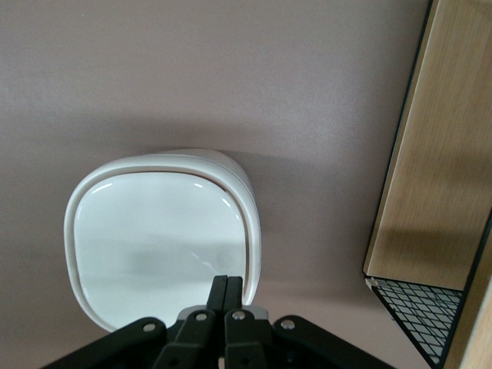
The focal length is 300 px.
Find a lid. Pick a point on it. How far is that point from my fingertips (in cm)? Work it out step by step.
Where the fingertips would meet: pixel (230, 286), depth ≈ 15.5 cm
Lid: pixel (161, 223), depth ≈ 19.6 cm
Ahead = object depth - fingertip depth = 19.6 - 15.5 = 4.1 cm
Right of the fingertips ≈ -4.8 cm
Down from the fingertips ≈ -2.8 cm
Distance = sqrt(ahead^2 + right^2 + down^2) = sqrt(4.1^2 + (-4.8)^2 + (-2.8)^2) = 6.9 cm
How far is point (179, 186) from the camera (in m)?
0.192
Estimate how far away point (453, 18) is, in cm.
26.9
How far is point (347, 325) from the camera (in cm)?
35.8
